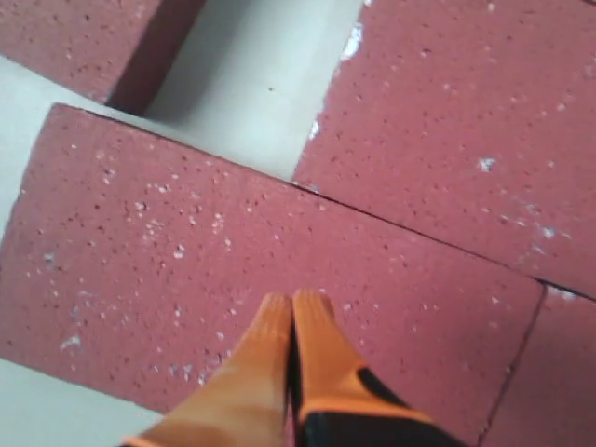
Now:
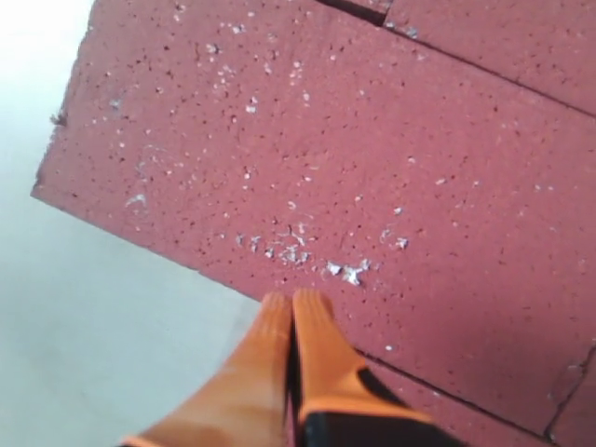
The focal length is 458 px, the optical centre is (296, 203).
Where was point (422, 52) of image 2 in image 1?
[323, 204]
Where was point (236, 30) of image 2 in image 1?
[161, 189]
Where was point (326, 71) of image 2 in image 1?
[244, 220]
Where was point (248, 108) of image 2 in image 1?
[175, 254]
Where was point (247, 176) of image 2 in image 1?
[177, 313]
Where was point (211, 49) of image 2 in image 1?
[140, 206]
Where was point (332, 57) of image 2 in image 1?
[249, 209]
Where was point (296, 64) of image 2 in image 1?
[218, 216]
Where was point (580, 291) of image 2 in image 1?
[465, 390]
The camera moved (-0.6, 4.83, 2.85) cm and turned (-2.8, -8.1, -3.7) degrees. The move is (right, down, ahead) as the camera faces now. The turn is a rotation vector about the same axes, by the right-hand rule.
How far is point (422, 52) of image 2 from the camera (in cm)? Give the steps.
Same point in image 1: (323, 204)
Lens distortion: small
Corrected for the turn = (323, 204) rotated by (2.8, 8.1, 3.7) degrees = (390, 185)
Shift in y = 185 - 52 = 133 px
Pixels from centre = 185 - 203 = -18 px
Depth = (focal length * move down - pixels from centre * move ahead) / shift = (458 * 4.83 - (-18) * 2.85) / 133 = (2212.14 - (-51.3)) / 133 = 2263.44 / 133 = 17.0 cm
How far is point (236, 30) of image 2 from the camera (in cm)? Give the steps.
Same point in image 1: (161, 189)
Lens distortion: small
Corrected for the turn = (161, 189) rotated by (2.8, 8.1, 3.7) degrees = (231, 161)
Shift in y = 161 - 30 = 131 px
Pixels from centre = 161 - 203 = -42 px
Depth = (focal length * move down - pixels from centre * move ahead) / shift = (458 * 4.83 - (-42) * 2.85) / 131 = (2212.14 - (-119.7)) / 131 = 2331.84 / 131 = 17.8 cm
